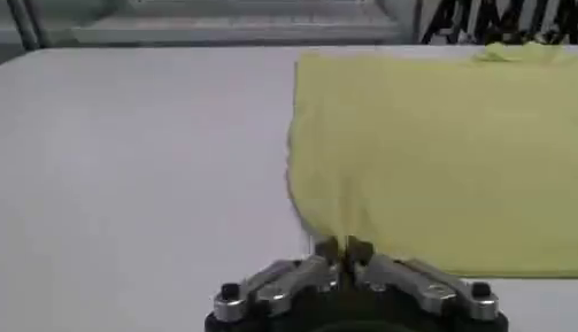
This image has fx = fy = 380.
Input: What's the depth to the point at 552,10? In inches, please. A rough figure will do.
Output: 50in
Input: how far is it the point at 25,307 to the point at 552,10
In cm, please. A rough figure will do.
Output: 164cm
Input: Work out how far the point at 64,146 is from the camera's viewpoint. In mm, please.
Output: 358mm
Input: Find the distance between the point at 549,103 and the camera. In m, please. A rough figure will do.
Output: 0.40m
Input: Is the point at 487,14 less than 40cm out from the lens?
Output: No
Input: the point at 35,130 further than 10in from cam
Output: Yes
